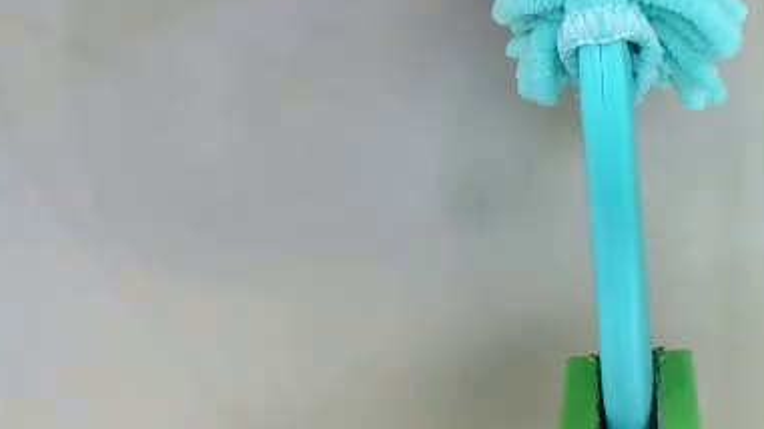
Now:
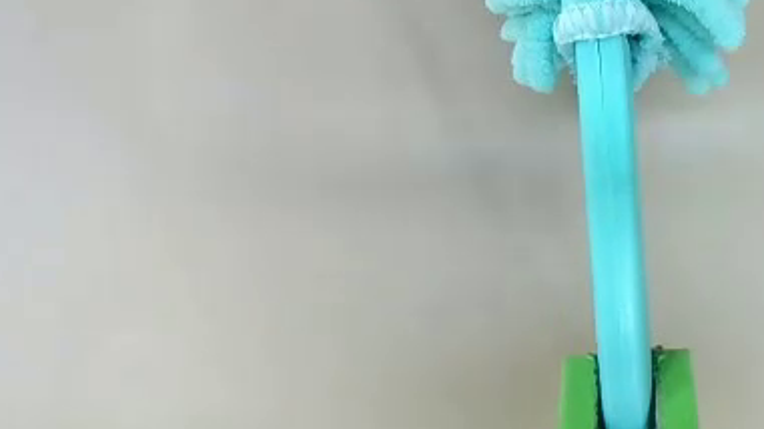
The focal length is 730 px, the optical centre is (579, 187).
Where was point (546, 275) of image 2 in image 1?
[77, 204]
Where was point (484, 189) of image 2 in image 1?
[26, 148]
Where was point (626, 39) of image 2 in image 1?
moved
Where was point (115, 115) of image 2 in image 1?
out of view
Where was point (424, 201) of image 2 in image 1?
out of view
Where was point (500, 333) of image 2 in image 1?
[60, 264]
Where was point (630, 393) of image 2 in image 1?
moved
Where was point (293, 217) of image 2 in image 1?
out of view
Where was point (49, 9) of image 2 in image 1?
out of view
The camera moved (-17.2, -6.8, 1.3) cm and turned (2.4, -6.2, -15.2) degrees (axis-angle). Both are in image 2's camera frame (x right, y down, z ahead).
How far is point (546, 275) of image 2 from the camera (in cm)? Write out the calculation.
Match in image 1: (77, 204)
Lens distortion: too large to triangulate
Depth ≈ 27.3 cm
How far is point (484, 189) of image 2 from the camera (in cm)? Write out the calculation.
Match in image 1: (26, 148)
Lens distortion: too large to triangulate
Depth ≈ 27.4 cm
